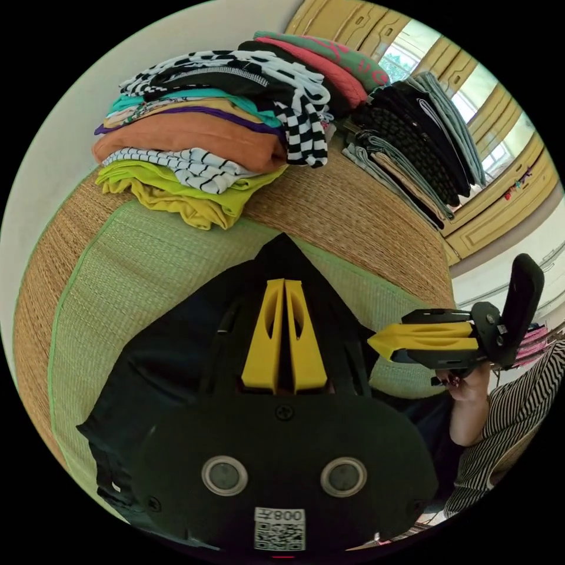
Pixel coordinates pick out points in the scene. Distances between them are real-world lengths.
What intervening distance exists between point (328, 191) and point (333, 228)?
0.328 feet

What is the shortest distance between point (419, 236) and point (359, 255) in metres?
0.28

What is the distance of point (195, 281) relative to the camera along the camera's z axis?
16.4 centimetres

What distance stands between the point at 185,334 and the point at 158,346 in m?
0.03

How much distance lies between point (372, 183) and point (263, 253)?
39.7cm

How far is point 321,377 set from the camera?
0.205 feet

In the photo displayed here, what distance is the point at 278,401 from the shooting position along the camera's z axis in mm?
50

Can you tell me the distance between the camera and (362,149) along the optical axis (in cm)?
35.1

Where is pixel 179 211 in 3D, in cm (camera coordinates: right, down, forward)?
(-12.9, -9.3, 16.5)

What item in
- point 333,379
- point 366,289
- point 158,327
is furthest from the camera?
point 366,289

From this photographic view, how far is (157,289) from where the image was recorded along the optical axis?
0.15 metres

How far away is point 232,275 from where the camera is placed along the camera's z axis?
7.05 inches

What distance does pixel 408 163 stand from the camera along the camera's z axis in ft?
1.01

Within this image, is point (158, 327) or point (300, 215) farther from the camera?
point (300, 215)

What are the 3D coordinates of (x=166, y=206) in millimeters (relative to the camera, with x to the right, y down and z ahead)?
(-153, -106, 166)

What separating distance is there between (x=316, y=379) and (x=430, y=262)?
0.46 meters

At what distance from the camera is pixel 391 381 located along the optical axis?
18.9 centimetres

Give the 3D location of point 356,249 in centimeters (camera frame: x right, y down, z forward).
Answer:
(11.7, -6.4, 25.3)

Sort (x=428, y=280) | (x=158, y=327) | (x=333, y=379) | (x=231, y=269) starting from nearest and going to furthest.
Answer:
1. (x=333, y=379)
2. (x=158, y=327)
3. (x=231, y=269)
4. (x=428, y=280)

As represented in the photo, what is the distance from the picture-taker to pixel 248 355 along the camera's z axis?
0.233 feet

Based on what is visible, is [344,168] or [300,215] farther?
[344,168]

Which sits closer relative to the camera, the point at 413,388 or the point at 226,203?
the point at 226,203

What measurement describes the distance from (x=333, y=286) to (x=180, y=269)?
188 millimetres
